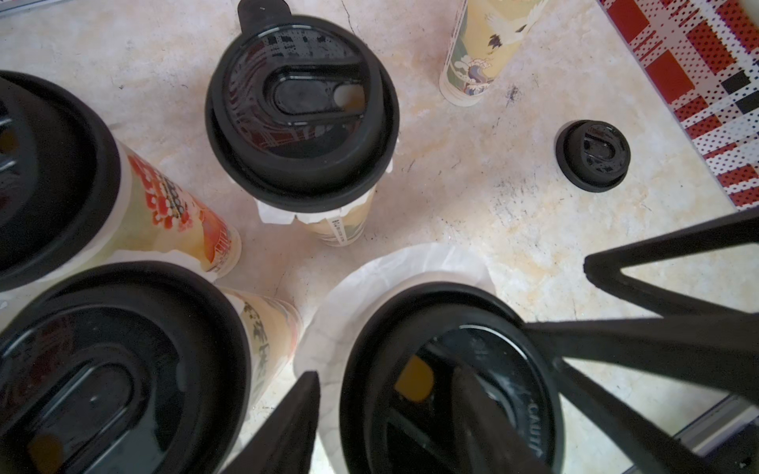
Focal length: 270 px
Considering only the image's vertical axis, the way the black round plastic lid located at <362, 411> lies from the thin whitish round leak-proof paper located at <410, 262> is down.
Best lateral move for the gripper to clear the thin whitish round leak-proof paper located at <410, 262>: left.
